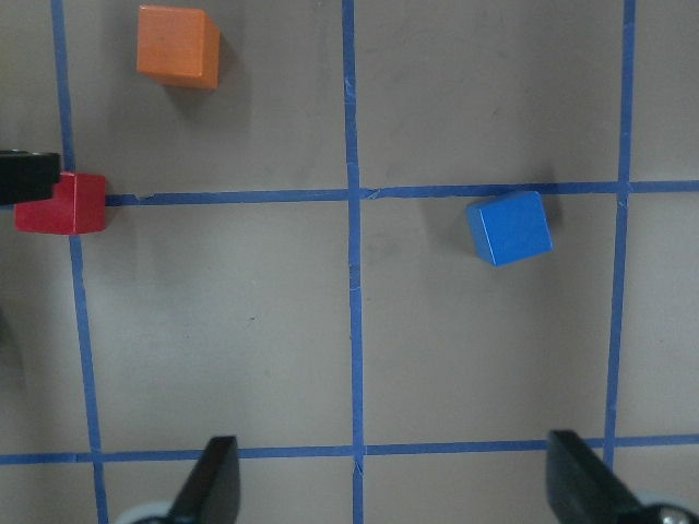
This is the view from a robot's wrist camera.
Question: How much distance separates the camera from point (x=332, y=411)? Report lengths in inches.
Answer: It's about 18.6 inches away.

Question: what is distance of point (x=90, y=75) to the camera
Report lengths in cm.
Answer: I'd estimate 42.9 centimetres.

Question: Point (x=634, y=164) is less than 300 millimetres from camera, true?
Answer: no

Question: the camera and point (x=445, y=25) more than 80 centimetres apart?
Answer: no

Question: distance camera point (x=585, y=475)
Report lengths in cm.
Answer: That's 12.0 centimetres.

